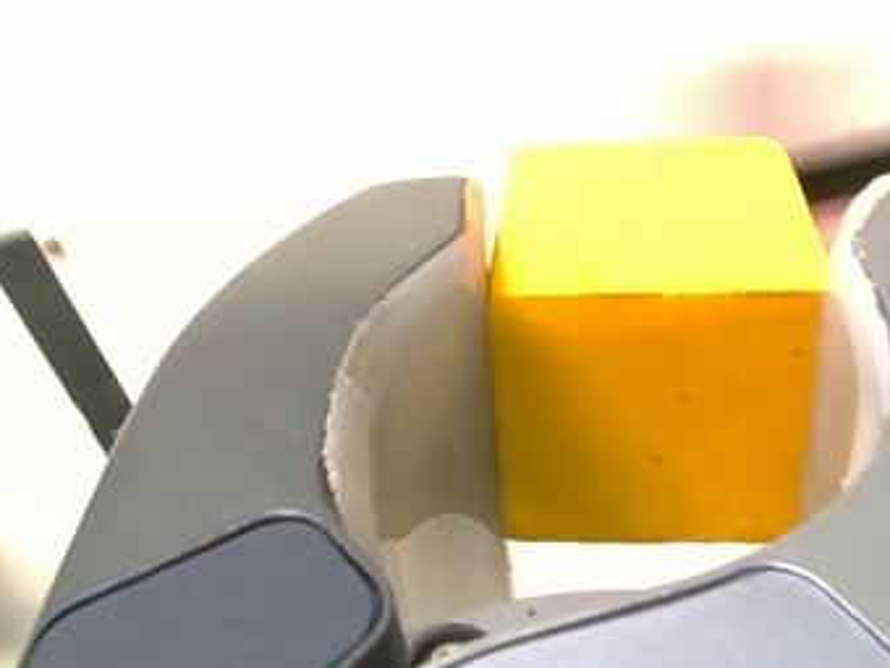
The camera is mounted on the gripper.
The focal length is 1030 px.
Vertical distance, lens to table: 26.6 centimeters.
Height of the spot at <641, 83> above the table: 0.0 centimeters.
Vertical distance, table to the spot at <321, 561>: 21.4 centimeters.
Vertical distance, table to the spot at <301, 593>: 21.7 centimeters.
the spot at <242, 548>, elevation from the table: 21.3 centimeters.
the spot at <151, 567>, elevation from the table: 21.5 centimeters.
